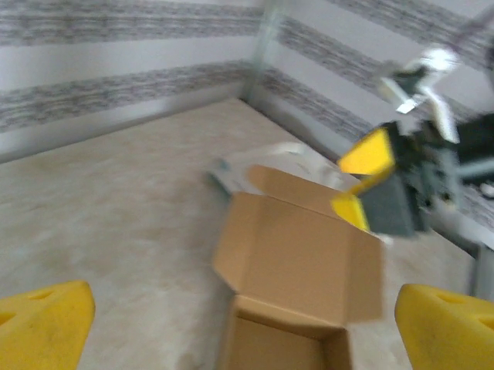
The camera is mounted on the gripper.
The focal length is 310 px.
What forward distance along the gripper's axis separates the fingertips from the brown cardboard box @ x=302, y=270? Roughly is fine.
Answer:
Projected onto the approach axis, the distance from the fingertips to the brown cardboard box comes to 25 centimeters.
